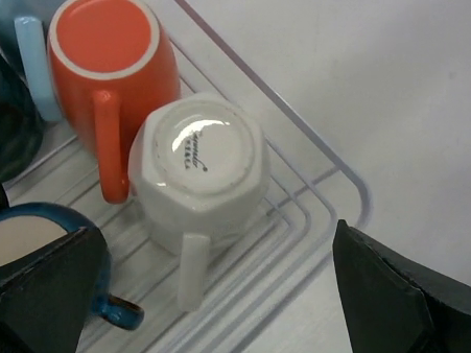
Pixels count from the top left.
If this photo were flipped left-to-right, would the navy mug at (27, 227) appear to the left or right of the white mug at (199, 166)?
right

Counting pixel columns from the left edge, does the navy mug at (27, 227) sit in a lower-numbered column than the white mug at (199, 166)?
yes

